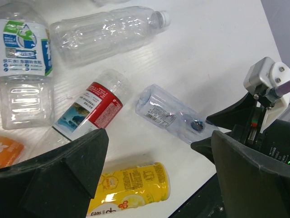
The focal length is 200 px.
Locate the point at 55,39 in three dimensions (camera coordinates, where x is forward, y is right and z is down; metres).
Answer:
(0.297, -0.127, -0.100)

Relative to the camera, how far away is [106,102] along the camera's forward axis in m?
0.303

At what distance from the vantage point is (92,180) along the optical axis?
123 millimetres

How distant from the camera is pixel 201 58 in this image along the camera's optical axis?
45.5 cm

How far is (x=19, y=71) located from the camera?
0.861 ft

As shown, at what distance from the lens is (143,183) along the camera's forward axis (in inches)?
12.42

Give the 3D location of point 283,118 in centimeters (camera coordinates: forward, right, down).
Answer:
(56.8, 43.3, 2.9)

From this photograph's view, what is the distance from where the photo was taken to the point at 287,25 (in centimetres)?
56.0

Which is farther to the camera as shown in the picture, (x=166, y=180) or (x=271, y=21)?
(x=271, y=21)

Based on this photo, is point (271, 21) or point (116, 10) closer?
point (116, 10)

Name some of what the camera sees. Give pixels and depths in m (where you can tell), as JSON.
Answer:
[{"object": "yellow bottle", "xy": [129, 188], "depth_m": 0.307}, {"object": "red-label bottle", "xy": [93, 105], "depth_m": 0.299}, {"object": "held clear bottle", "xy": [169, 113]}]

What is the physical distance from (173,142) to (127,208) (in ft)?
0.528

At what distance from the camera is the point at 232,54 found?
49.5 cm

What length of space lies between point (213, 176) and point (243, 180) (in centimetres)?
41.3

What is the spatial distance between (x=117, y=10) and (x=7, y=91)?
23.1 centimetres

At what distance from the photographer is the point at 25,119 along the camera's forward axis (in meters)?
0.260

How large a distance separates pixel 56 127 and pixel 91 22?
19.3 centimetres

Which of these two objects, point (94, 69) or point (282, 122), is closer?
point (282, 122)
